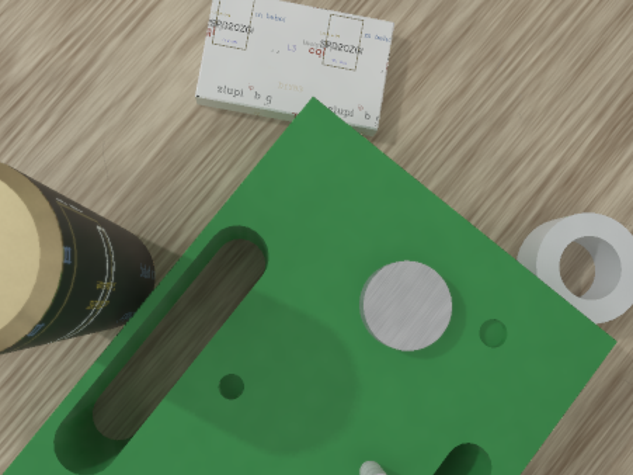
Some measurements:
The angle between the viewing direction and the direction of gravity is 10 deg.
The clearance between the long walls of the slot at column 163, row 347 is 0.026 metres.
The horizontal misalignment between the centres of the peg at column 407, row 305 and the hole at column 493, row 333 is 0.041 metres.
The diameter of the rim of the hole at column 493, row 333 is 0.012 metres.
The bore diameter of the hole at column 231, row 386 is 0.011 metres.
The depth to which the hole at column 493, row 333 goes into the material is 0.003 metres.
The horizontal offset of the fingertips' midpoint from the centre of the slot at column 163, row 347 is 0.055 metres.
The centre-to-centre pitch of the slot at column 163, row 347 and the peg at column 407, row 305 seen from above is 0.101 metres.
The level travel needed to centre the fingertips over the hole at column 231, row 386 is 0.024 metres.
